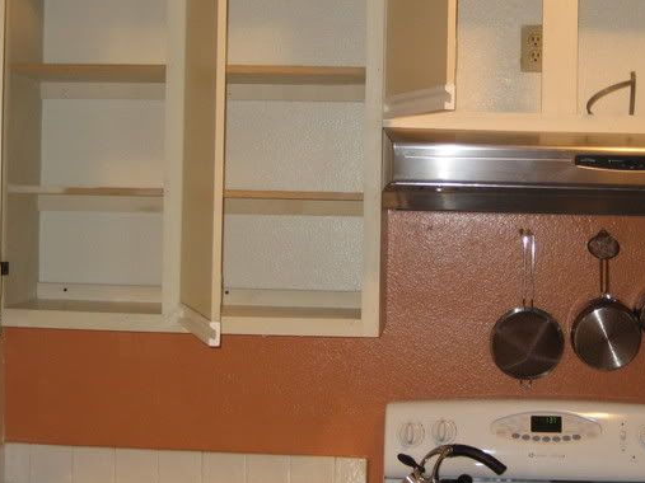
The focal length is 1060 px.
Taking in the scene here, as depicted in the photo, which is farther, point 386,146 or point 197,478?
point 197,478

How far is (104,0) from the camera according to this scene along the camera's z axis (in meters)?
2.75

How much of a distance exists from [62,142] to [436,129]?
3.43 ft

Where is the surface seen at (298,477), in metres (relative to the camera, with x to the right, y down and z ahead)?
(-0.06, 0.59, 2.70)

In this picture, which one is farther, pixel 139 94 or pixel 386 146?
pixel 139 94

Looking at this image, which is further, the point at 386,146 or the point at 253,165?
the point at 253,165

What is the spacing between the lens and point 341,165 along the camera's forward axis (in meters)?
2.70

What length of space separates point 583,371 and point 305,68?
1.04m

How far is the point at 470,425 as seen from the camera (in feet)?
8.39

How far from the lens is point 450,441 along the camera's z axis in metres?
2.55

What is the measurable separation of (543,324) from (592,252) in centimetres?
22

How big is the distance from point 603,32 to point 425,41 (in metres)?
0.71

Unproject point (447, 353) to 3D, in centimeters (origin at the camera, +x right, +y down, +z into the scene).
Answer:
(32, 28, 268)

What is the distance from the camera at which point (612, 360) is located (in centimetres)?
262

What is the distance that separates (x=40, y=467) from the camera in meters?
2.78

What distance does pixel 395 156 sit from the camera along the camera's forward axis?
2185 mm

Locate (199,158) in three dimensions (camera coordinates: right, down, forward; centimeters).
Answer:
(-26, -18, 224)

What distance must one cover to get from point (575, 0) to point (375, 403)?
3.64ft

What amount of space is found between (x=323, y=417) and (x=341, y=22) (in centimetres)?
101

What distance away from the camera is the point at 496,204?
2.48 metres

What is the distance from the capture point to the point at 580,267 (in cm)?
264
